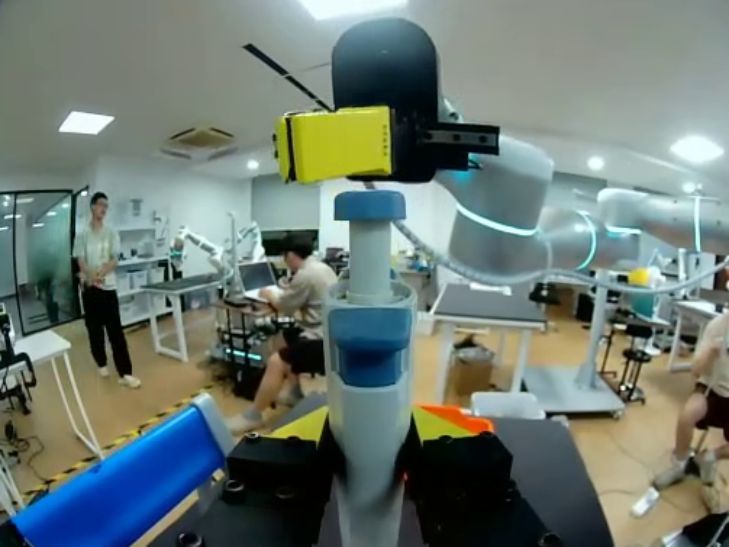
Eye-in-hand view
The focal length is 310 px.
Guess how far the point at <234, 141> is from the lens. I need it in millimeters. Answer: 3880 mm or so.
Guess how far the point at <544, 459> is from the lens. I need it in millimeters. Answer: 471 mm or so.
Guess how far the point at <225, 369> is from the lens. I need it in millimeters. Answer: 2563 mm or so.
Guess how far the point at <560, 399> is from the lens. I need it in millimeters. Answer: 1792 mm or so.
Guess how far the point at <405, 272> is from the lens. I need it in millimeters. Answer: 4047 mm or so.
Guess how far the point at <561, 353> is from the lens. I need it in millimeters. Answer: 2959 mm or so.
